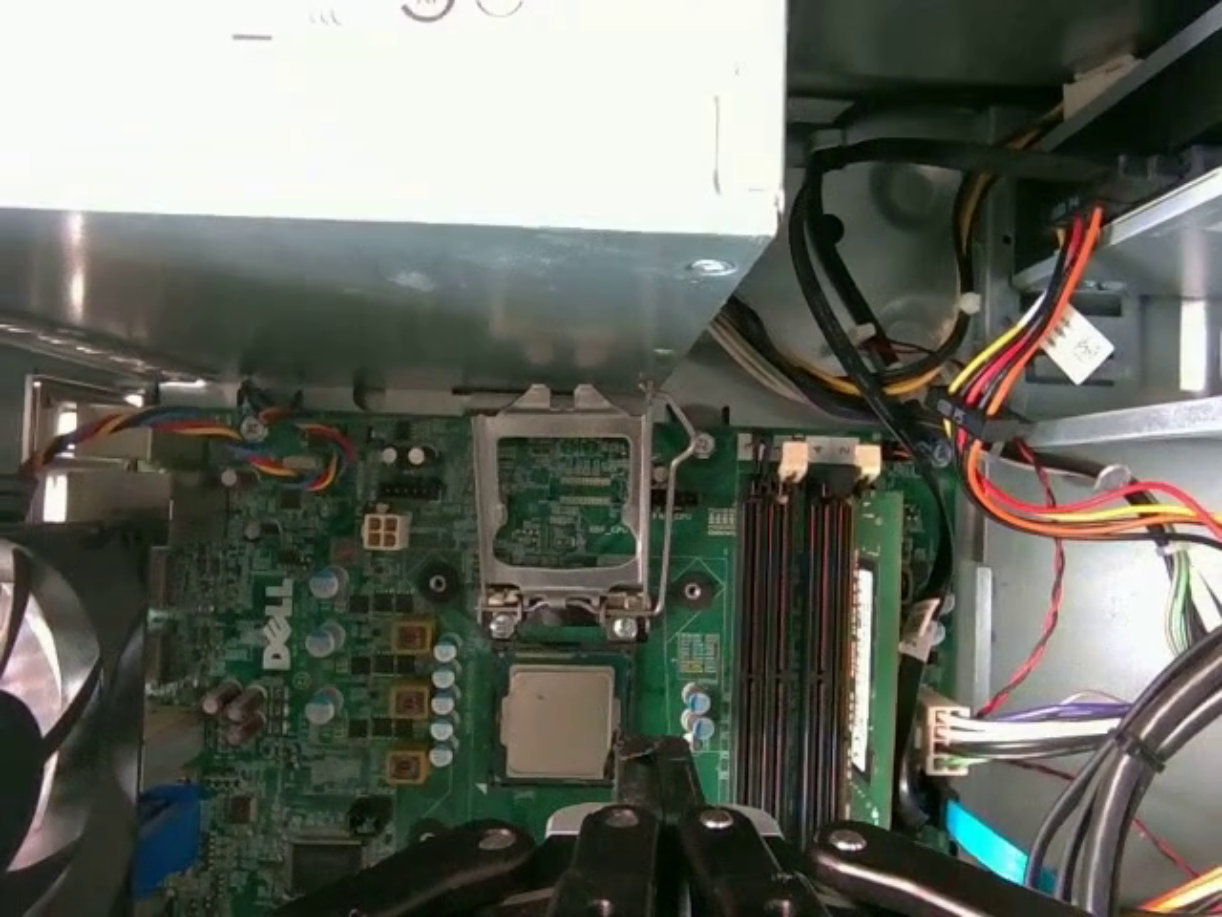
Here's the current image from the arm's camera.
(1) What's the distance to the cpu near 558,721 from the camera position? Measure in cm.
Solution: The cpu near 558,721 appears at a camera distance of 21.8 cm.
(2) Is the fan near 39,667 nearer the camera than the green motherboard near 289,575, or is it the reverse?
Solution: Of the fan near 39,667 and the green motherboard near 289,575, nearest the camera position is the fan.
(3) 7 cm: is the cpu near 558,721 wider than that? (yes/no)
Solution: No
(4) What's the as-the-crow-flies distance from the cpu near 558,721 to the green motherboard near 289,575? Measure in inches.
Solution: The real-world distance between the cpu near 558,721 and the green motherboard near 289,575 is approximately 3.6 in.
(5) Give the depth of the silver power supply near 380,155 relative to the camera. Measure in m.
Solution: The silver power supply near 380,155 sits 0.085 m from the camera.
